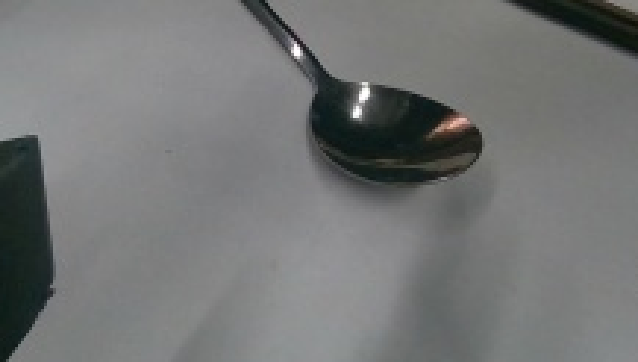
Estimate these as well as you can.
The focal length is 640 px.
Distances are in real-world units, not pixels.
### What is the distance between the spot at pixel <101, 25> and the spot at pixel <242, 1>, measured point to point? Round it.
roughly 4 centimeters

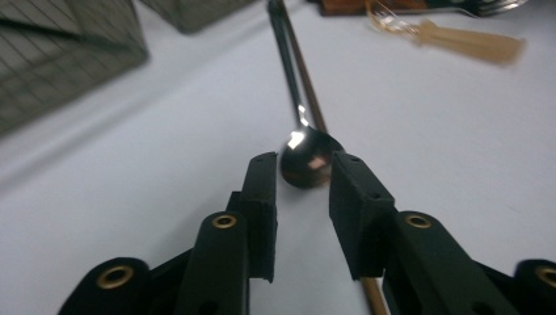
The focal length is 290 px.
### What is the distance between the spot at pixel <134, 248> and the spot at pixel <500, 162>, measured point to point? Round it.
roughly 22 centimeters

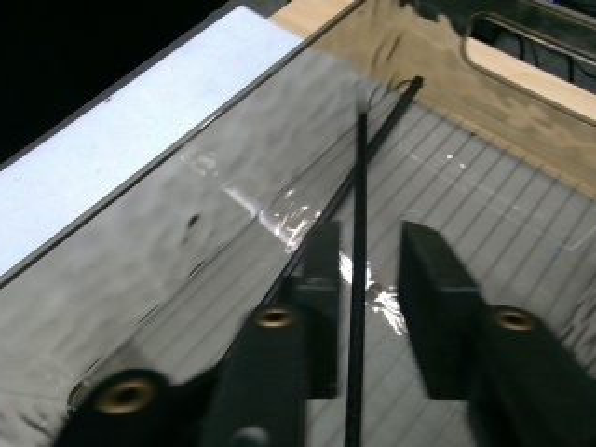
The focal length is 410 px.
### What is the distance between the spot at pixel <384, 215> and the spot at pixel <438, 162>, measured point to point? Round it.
roughly 5 centimeters

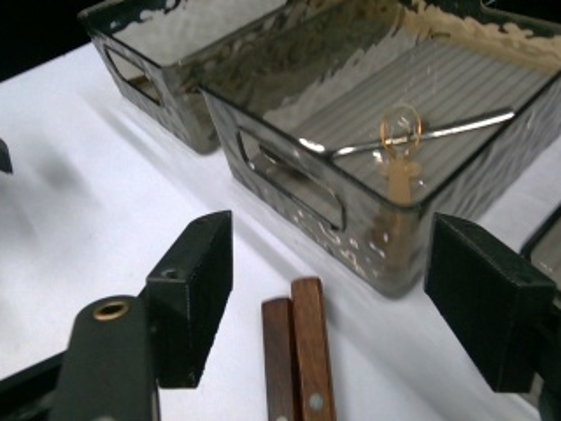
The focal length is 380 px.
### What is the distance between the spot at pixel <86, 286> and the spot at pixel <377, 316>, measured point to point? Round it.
roughly 18 centimeters

